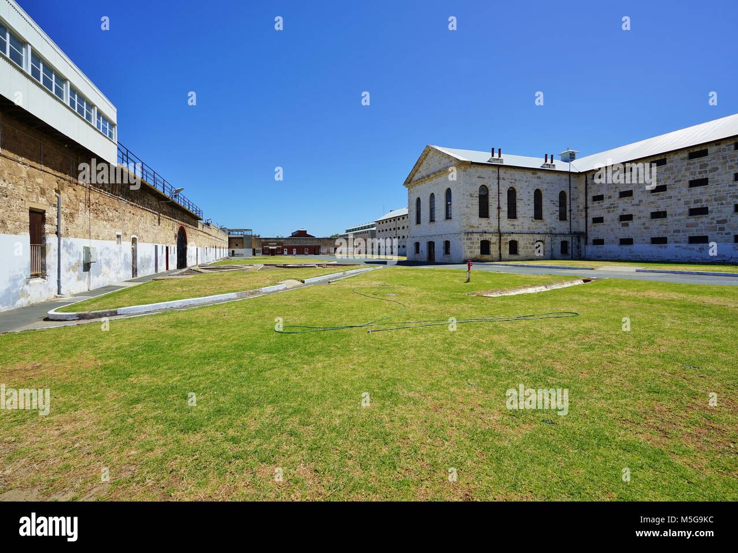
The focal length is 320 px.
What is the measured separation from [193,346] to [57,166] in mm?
12325

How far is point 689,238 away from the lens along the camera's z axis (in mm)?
28603

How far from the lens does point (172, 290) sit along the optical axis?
1370 centimetres

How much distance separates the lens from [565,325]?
7246mm

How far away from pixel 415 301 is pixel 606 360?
6279 millimetres

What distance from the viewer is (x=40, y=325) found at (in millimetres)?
7861

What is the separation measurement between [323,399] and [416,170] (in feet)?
142

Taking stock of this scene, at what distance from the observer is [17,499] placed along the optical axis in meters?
2.33

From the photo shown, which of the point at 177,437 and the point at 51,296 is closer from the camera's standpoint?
the point at 177,437

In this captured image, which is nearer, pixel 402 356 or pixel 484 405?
pixel 484 405

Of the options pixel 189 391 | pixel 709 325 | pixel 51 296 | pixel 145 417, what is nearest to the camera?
pixel 145 417

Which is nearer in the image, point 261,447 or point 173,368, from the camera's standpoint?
point 261,447

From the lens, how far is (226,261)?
4691 centimetres

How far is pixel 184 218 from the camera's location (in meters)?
33.4

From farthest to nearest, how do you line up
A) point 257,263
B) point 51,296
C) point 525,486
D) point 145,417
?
1. point 257,263
2. point 51,296
3. point 145,417
4. point 525,486

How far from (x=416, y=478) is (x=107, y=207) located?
2048 centimetres

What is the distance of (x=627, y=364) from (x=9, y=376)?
9204 millimetres

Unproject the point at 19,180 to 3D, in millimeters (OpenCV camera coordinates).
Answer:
(-11545, -3176, 10407)

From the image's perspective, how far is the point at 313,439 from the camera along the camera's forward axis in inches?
119

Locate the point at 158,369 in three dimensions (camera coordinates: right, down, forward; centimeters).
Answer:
(-324, 143, 485)

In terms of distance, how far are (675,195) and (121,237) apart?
44.3m

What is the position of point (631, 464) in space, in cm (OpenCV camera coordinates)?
(217, 155, 265)

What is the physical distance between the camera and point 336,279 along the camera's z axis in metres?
19.5
